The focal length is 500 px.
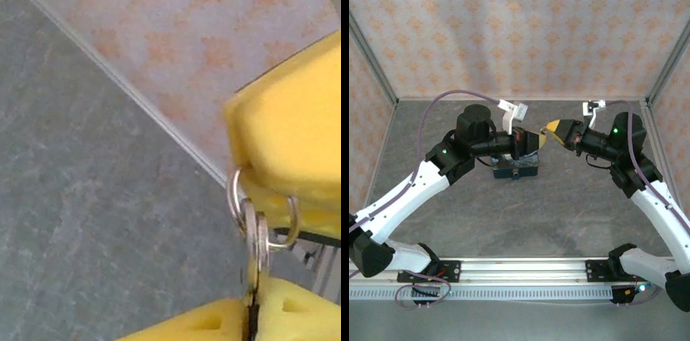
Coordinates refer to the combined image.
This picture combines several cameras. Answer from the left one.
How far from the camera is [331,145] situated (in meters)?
0.079

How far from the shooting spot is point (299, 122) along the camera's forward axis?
0.263 ft

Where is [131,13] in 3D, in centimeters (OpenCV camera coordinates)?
(-5.7, -23.5, 73.9)

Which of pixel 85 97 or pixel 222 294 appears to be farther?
pixel 85 97

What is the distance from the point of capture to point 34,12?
693 millimetres

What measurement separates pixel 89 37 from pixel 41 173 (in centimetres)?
32.5

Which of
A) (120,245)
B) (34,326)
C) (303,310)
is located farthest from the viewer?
(120,245)

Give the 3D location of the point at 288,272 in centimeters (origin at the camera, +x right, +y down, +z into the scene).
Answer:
(15.9, 13.6, 66.6)

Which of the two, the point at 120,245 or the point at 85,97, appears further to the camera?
the point at 85,97

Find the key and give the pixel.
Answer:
(258, 258)

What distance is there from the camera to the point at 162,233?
593 mm

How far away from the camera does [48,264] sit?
1.637ft

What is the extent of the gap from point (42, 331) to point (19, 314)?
2.5 cm

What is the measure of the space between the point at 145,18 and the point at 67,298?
0.423 m

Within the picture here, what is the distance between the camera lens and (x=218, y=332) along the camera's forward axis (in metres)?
0.076

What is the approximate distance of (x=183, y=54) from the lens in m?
0.729

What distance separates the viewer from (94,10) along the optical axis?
76.8 cm

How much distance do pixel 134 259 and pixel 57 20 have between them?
0.364 m
